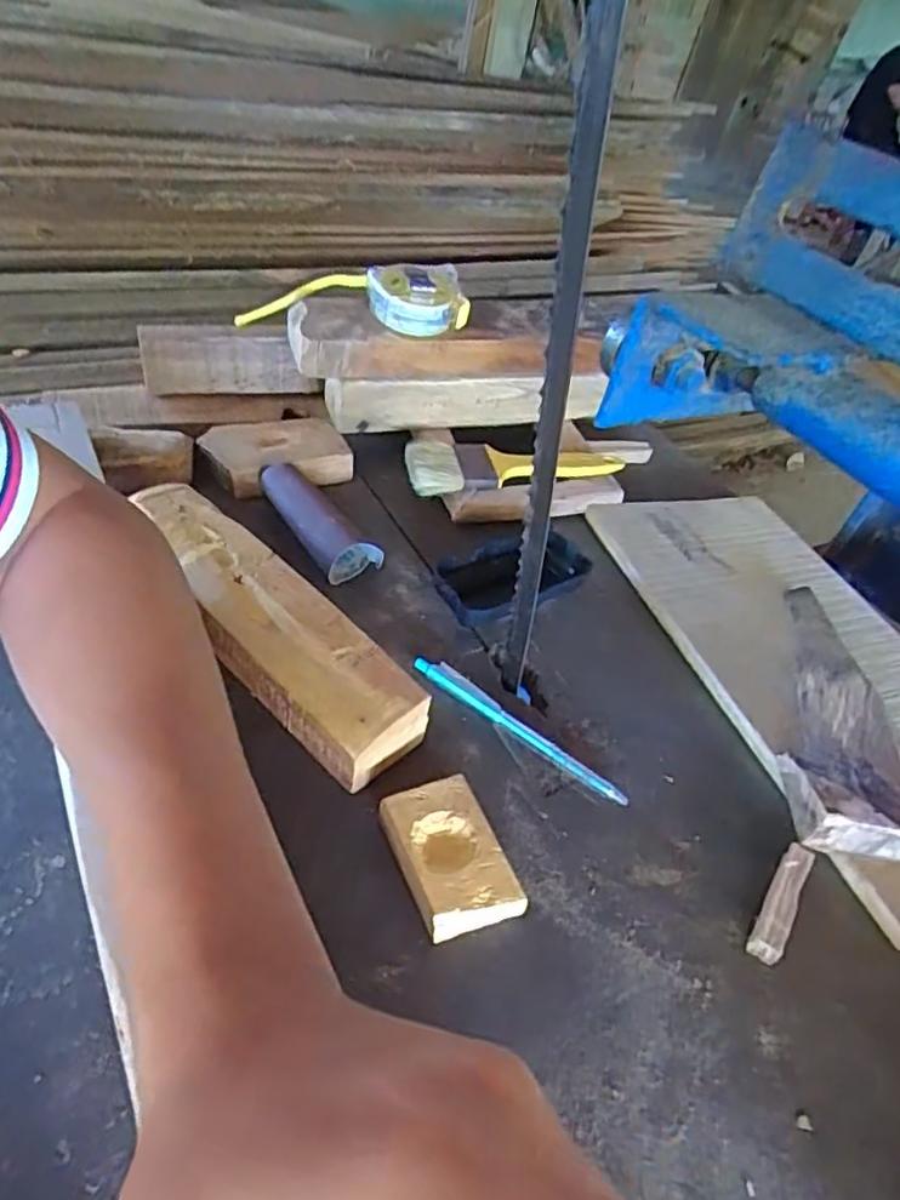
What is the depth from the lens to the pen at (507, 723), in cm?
40.3
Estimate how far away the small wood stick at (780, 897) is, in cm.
35.1
